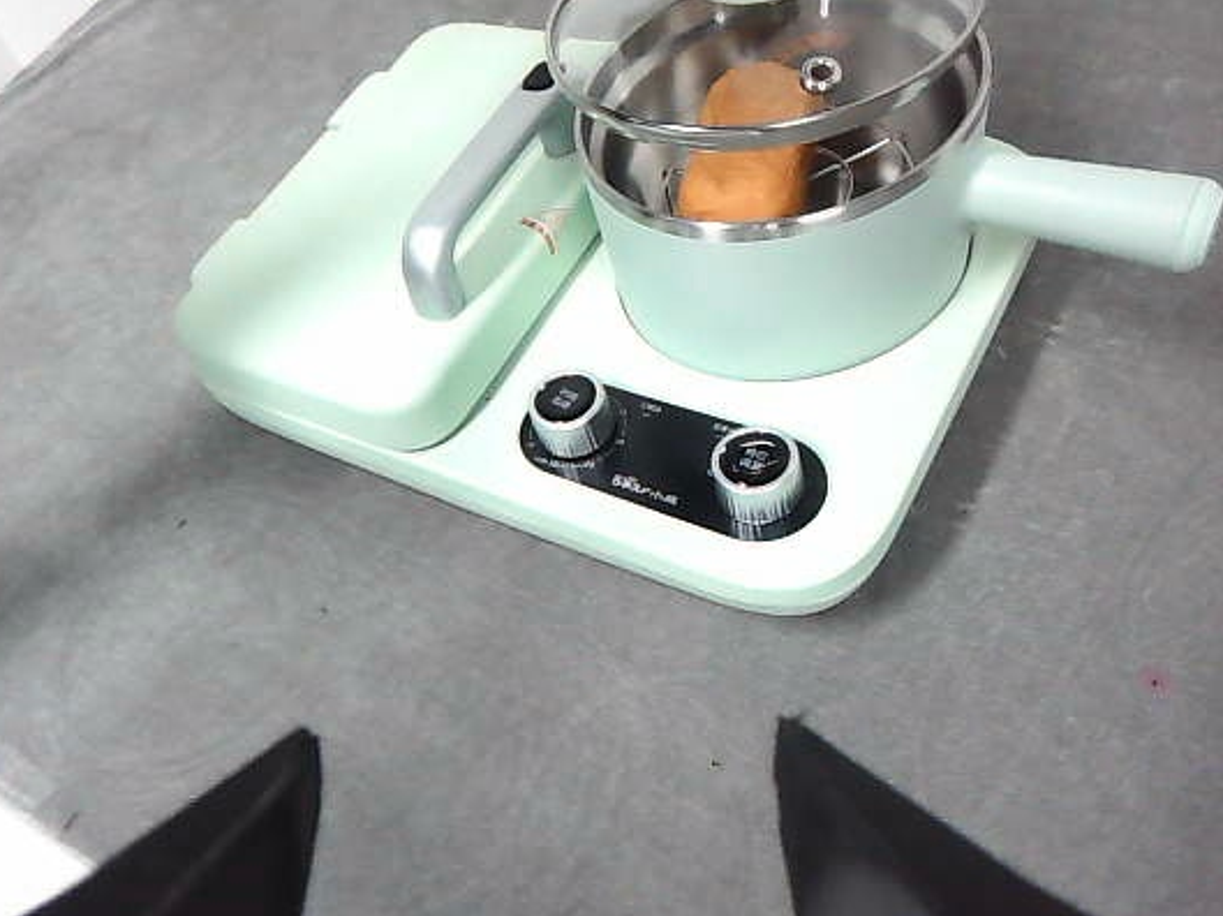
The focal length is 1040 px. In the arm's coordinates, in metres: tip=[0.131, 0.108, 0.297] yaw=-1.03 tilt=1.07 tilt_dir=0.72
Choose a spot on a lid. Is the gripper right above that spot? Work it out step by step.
Lid: at (643, 38)
Where the gripper would land: below the image
Gap right in the image: about 0.009 m
Gap up in the image: about 0.366 m
Image right, in the arm's axes = (cos(yaw), sin(yaw)) = (cos(-1.03), sin(-1.03)) = (0.515, -0.857)
Image up, in the arm's axes = (-sin(yaw), cos(yaw)) = (0.857, 0.515)
Move = gap right * image right + gap up * image up = 0.009 * (0.515, -0.857) + 0.366 * (0.857, 0.515) = (0.318, 0.181) m
New position = tip + move = (0.131, 0.108) + (0.318, 0.181) = (0.449, 0.289) m
Length of the move = sqrt(0.318^2 + 0.181^2) = 0.366 m
Lined up (within 0.02 m)? 0.366 >= 0.02, so no
